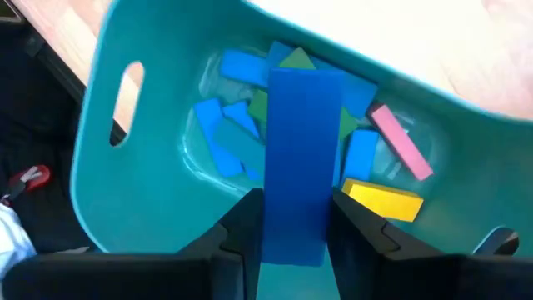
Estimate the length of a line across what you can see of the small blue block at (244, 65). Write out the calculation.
True size ≈ 2.5 cm
Opposite edges: (241, 80), (248, 53)
Apparent size = √((248 - 241)² + (80 - 53)²) = 28 px
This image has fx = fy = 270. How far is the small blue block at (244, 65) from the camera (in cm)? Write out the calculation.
Depth = focal length · true size / apparent size = 270 · 2.5 / 28 = 24.1 cm
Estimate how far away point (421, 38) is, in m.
0.225
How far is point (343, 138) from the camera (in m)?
0.252
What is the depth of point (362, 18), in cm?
22.7
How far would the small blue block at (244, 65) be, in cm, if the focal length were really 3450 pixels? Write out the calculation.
Depth = focal length · true size / apparent size = 3450 · 2.5 / 28 = 308.0 cm
